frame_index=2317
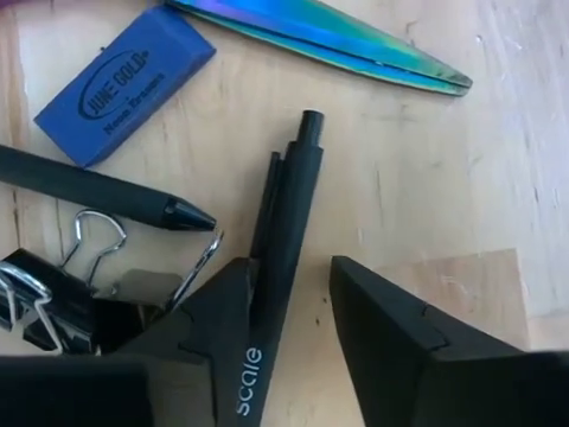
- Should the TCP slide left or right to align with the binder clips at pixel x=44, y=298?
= left
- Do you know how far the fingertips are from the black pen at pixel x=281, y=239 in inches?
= 1.2
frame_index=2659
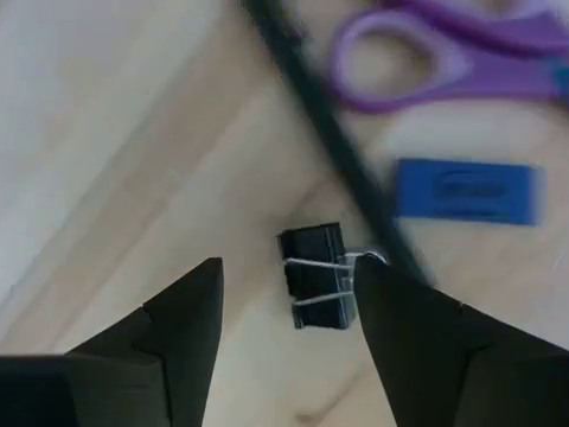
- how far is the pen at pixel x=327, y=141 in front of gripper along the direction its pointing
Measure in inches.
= 1.3
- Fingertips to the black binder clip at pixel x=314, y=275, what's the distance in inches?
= 0.7
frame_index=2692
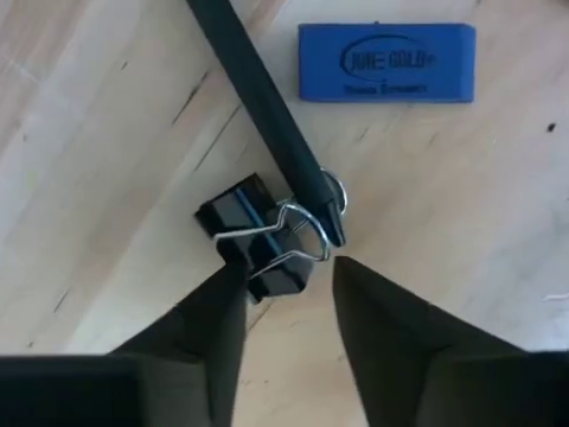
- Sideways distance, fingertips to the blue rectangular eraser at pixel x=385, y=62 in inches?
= 0.9 right
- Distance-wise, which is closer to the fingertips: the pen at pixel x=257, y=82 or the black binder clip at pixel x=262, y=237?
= black binder clip
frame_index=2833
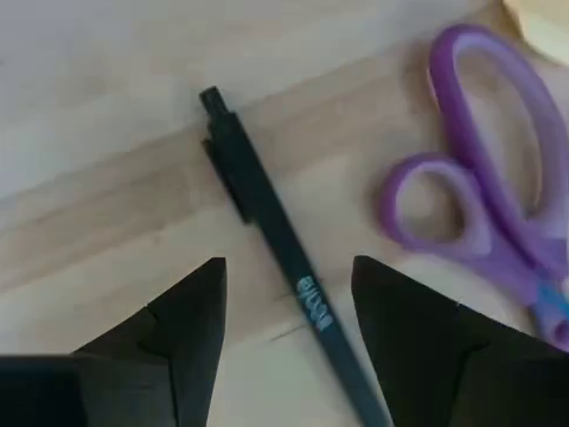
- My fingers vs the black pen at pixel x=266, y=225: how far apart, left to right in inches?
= 0.4 left
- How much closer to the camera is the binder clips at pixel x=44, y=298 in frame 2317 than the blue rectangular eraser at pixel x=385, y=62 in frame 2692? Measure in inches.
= 0.9
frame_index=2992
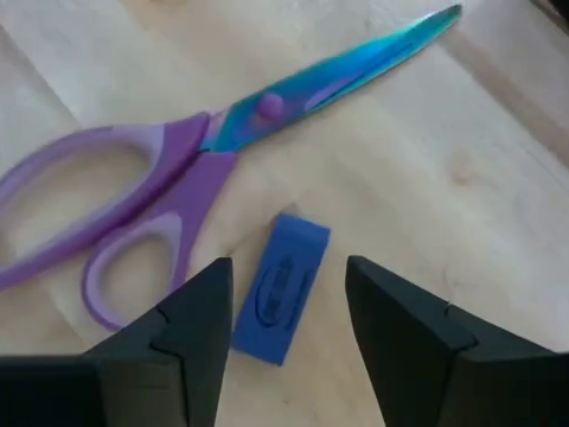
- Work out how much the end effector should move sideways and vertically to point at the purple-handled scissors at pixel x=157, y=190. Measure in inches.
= 1.9 left and 0.6 up
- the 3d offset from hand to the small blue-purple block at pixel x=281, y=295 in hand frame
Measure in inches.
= 0.2 left, 0.7 down and 0.8 forward
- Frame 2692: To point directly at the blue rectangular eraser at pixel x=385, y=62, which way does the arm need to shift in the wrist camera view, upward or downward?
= up
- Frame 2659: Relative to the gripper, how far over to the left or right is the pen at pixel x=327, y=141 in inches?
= 0.4 right
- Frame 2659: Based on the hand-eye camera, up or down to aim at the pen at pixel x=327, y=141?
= up
